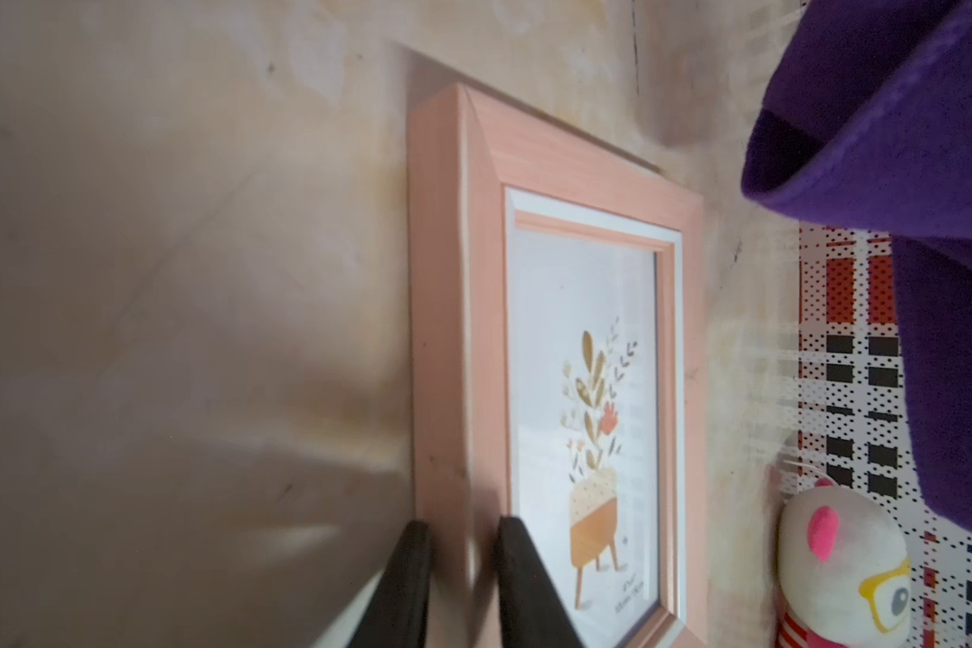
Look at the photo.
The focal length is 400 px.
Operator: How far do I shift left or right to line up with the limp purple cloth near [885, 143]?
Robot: Right: 11.9 centimetres.
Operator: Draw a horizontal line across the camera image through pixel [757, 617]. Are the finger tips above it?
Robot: Yes.
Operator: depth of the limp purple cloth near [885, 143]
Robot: Around 11.0 centimetres.
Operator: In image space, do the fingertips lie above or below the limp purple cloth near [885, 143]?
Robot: Below.
